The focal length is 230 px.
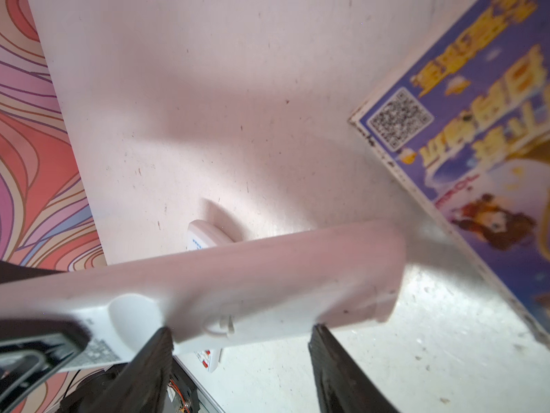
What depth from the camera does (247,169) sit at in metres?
0.153

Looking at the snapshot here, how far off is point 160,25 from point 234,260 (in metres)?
0.178

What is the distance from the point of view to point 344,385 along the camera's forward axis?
69mm

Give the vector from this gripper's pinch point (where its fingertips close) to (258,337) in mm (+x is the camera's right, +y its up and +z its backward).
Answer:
(7, -1, -4)

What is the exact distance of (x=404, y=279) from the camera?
11.6 cm

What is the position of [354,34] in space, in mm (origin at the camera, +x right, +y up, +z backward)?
(31, 65, -98)

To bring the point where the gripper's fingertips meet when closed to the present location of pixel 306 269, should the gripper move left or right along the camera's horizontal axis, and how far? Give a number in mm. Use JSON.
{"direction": "right", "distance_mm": 26}

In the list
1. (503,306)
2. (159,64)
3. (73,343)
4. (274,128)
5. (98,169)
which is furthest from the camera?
(98,169)

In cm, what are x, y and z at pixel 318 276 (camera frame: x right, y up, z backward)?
(1.5, -2.4, -8.9)

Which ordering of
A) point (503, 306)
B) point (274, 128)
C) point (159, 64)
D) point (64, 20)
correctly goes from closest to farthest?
1. point (503, 306)
2. point (274, 128)
3. point (159, 64)
4. point (64, 20)

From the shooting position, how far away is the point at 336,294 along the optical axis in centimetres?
9.2

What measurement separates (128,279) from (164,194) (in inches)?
6.61

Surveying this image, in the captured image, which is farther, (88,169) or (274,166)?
(88,169)

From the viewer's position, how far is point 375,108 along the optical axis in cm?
8.6

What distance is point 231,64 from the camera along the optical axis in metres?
0.136

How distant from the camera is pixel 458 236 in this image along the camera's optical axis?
3.32 inches

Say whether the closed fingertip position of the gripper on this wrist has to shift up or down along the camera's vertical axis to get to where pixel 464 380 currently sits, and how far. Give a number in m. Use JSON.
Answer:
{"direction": "down", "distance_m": 0.021}

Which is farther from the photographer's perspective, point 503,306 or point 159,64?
point 159,64

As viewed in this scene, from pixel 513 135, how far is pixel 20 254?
2.316ft

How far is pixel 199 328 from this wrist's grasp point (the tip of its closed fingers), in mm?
17

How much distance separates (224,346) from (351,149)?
0.100 meters

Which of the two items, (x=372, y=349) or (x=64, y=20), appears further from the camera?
(x=64, y=20)

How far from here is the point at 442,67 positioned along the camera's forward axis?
74 millimetres

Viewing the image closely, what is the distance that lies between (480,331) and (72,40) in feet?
1.490

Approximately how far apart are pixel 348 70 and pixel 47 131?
60.6 centimetres

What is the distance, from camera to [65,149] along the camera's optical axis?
1.477ft

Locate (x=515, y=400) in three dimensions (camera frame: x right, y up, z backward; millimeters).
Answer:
(93, -71, -106)
